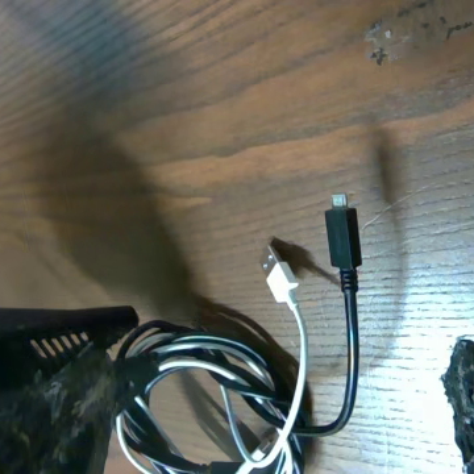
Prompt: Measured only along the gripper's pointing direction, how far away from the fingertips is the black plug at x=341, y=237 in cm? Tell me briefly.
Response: Estimated 6.1 centimeters.

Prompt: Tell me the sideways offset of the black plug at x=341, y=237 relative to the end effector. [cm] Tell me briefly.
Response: 2.4 centimeters to the right, more or less.

